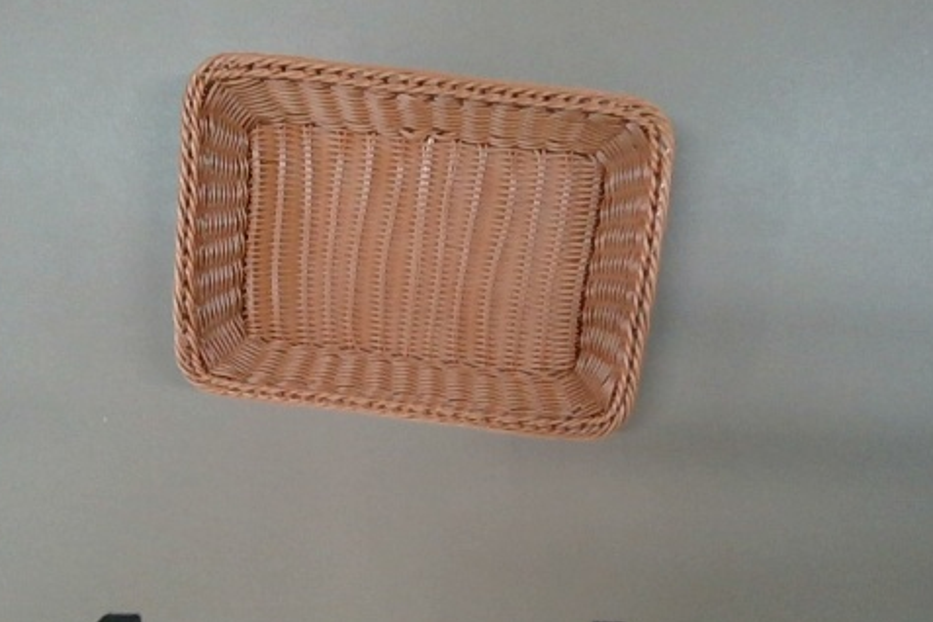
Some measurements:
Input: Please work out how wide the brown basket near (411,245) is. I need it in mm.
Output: 244 mm.
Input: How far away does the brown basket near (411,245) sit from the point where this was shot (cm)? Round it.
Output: 60 cm.
